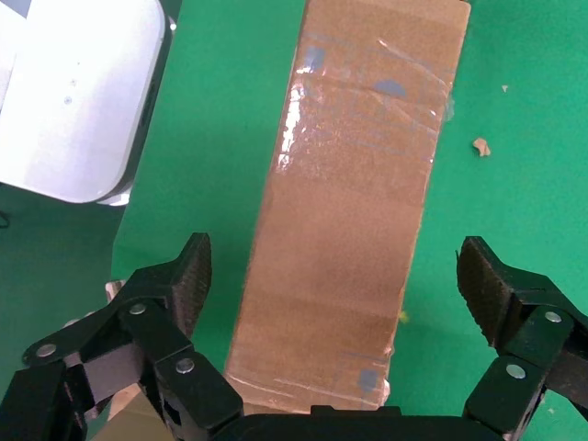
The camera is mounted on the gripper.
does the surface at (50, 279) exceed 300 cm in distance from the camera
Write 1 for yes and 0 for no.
0
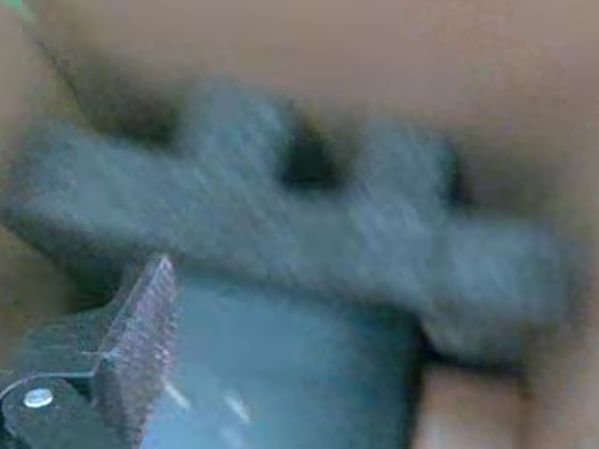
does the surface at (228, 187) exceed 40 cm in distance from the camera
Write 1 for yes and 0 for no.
0
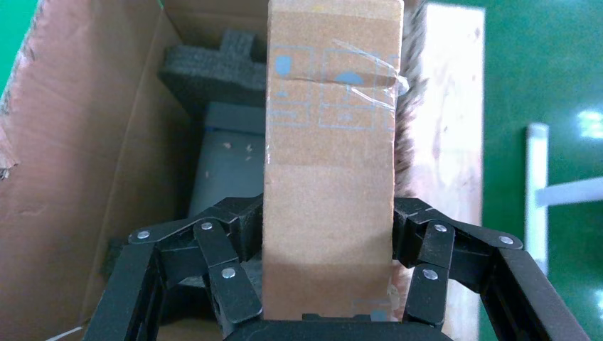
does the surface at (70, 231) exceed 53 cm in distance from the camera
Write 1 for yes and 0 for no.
0
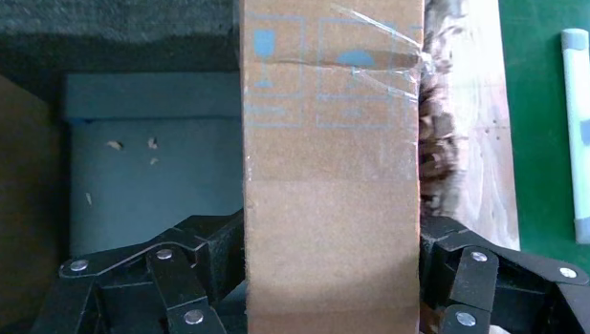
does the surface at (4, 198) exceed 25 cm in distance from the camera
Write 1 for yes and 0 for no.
1
